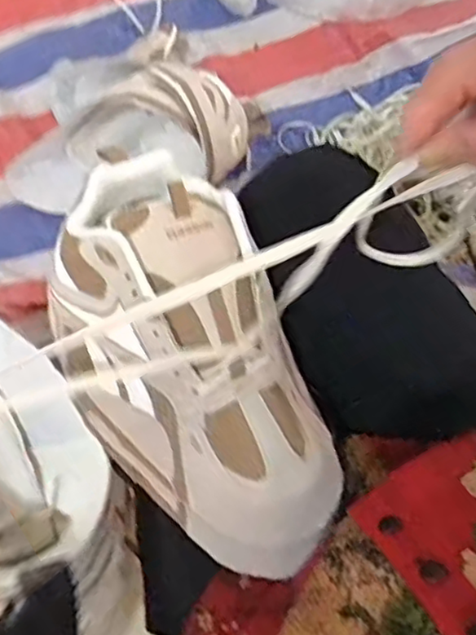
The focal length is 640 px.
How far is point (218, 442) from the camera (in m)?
0.39
